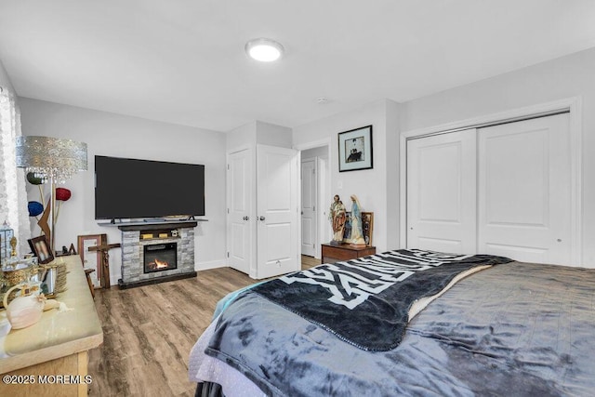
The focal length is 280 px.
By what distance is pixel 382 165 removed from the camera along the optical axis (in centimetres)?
329

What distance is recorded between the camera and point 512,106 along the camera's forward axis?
8.45ft

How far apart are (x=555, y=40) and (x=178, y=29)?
2793 millimetres

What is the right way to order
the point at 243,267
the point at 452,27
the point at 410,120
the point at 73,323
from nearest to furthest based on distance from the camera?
the point at 73,323, the point at 452,27, the point at 410,120, the point at 243,267

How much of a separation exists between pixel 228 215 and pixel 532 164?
4.17 metres

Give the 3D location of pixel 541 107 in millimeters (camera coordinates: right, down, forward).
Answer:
(2115, -789, 2414)

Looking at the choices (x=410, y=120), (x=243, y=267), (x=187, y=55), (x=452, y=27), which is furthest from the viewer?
(x=243, y=267)

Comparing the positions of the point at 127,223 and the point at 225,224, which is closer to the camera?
the point at 127,223

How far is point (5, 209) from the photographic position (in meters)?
2.21

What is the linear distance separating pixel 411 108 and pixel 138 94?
3.19m

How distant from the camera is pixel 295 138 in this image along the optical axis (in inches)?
181

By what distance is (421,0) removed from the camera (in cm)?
169

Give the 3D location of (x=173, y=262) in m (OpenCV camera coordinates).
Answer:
(-1.90, 0.98, 4.26)

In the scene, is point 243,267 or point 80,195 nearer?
point 80,195

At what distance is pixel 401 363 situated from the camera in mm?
808

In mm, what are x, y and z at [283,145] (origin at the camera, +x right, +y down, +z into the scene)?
(-234, -862, 4531)

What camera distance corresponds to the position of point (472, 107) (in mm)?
2830

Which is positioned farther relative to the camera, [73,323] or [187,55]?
[187,55]

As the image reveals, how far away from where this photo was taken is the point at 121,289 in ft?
12.2

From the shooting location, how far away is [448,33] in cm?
202

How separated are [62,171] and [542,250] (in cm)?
406

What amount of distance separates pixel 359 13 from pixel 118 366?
2.98 metres

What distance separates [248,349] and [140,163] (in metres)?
3.80
